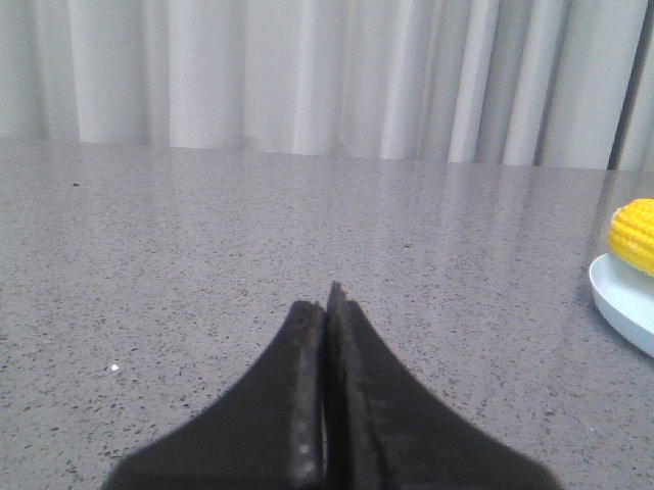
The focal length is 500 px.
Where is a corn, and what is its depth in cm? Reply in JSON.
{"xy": [632, 224], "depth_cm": 36.2}
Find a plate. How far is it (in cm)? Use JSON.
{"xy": [623, 290], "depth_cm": 36.0}
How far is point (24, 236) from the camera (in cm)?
40.2
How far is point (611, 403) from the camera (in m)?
0.249
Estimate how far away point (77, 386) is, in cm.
24.0
